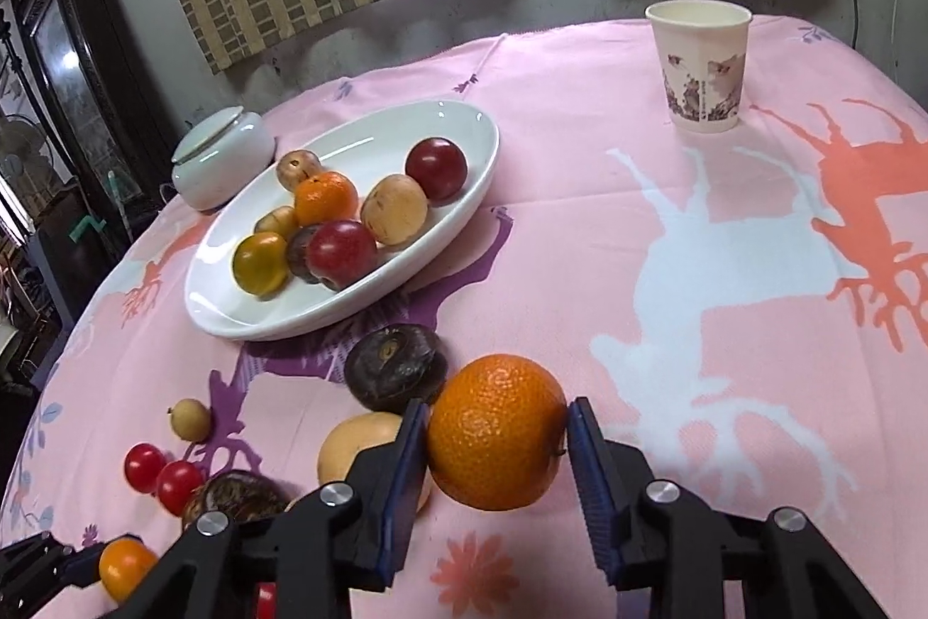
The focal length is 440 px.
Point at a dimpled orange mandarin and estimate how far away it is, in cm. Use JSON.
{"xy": [497, 424], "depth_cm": 10.3}
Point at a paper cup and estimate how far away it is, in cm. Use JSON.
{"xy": [702, 37], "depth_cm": 20.6}
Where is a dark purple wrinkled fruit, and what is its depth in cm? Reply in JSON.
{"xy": [399, 363], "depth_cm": 17.8}
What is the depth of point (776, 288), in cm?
16.8
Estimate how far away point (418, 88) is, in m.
0.443
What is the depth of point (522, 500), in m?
0.110
